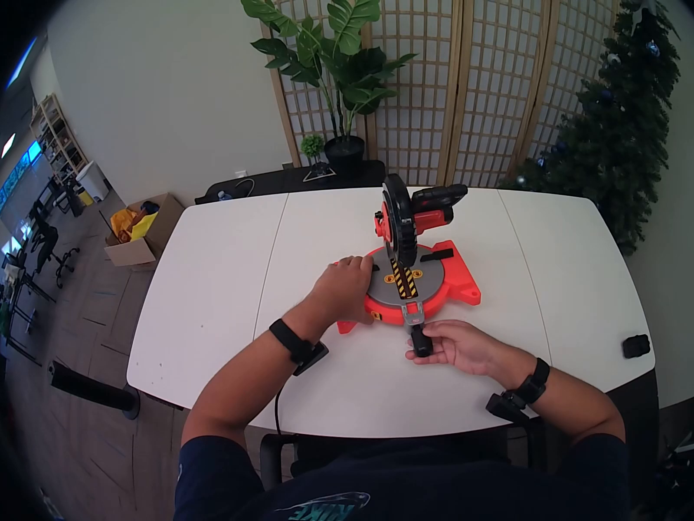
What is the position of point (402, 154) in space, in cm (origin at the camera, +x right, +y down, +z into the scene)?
(27.5, -53.8, 125.5)

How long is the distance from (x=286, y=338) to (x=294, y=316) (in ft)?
0.10

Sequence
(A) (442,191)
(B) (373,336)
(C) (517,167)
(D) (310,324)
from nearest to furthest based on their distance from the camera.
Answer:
(A) (442,191) < (D) (310,324) < (B) (373,336) < (C) (517,167)

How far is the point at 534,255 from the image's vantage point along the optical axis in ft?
1.72

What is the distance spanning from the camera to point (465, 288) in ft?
1.41

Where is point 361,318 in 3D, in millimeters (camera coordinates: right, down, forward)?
(22, 92, 418)

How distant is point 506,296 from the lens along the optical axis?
0.47m

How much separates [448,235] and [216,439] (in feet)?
1.93

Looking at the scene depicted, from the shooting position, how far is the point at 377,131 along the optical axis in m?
1.16

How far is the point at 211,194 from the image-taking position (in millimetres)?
1347

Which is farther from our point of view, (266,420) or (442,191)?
(266,420)

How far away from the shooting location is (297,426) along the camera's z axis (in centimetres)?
39.4

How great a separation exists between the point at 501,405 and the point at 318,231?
0.58 metres

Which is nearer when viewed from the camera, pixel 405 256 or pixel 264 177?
pixel 405 256

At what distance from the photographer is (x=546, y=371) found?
0.27 meters

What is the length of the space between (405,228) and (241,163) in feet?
4.57

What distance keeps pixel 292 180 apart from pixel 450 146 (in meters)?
0.80

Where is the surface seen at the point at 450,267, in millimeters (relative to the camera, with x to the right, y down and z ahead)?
(189, 13, 459)

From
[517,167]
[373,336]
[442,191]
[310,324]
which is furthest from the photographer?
[517,167]

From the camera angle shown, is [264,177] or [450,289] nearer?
[450,289]

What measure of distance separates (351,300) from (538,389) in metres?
0.31

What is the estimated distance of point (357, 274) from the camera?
16.75 inches

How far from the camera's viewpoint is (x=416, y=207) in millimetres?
334
